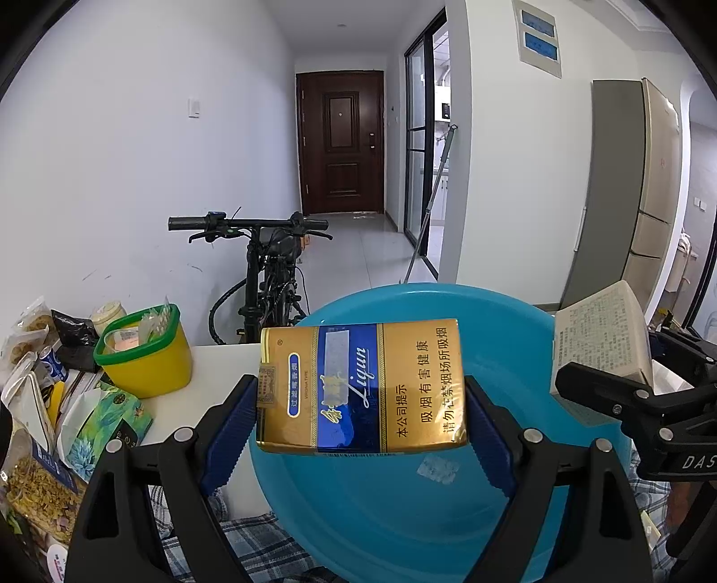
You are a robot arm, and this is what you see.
(1) how far away is pixel (323,141) from the camera in this shot
In mm, please. No need to be exact. Return JSON.
Solution: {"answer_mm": 3340}
(2) Estimate how far from the lens pixel (494,363) is. In mm, please. No need to be exact. Return JSON.
Solution: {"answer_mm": 323}
(3) I'd like to know which is nearer the camera: pixel (489,406) or pixel (372,71). Return JSON.
Solution: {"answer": "pixel (489,406)"}
(4) Depth ordering question: pixel (506,420) in front of pixel (267,478) relative to the camera? Return JSON.
Solution: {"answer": true}
(5) What's the spatial distance between pixel (288,491) and pixel (372,71)? In mm, please. No need to be exact. Return JSON.
Solution: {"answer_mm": 4256}
(6) Report the point-to-point distance between pixel (489,406) and pixel (494,363). In mm, please. No need to be exact. Return JSON.
Solution: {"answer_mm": 272}
